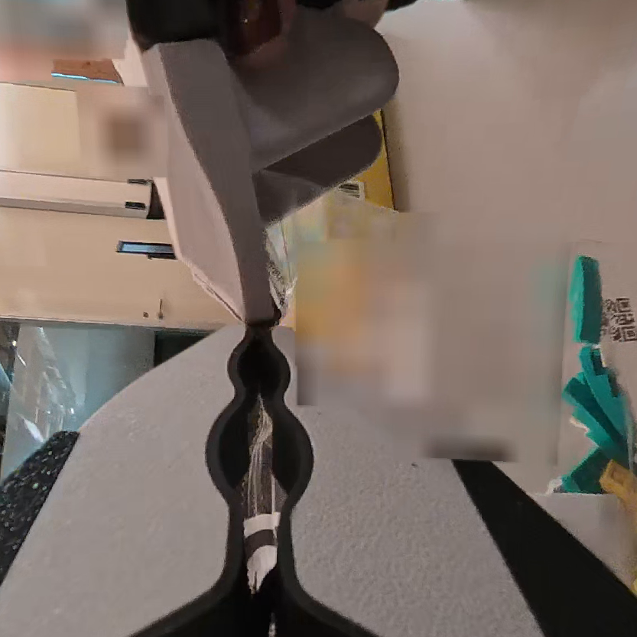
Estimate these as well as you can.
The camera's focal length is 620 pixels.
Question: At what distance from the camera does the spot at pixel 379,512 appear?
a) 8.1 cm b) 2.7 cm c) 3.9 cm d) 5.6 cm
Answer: a) 8.1 cm

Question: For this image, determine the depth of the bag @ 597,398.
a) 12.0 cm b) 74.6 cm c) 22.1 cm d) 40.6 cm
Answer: c) 22.1 cm

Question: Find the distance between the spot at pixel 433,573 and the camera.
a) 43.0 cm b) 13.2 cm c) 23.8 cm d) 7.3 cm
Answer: d) 7.3 cm

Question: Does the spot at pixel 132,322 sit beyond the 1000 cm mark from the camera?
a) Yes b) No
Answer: b) No

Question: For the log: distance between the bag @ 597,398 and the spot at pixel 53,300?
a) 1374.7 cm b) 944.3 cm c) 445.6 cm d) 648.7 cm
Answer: c) 445.6 cm

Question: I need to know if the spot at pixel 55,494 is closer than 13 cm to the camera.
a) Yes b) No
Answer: a) Yes

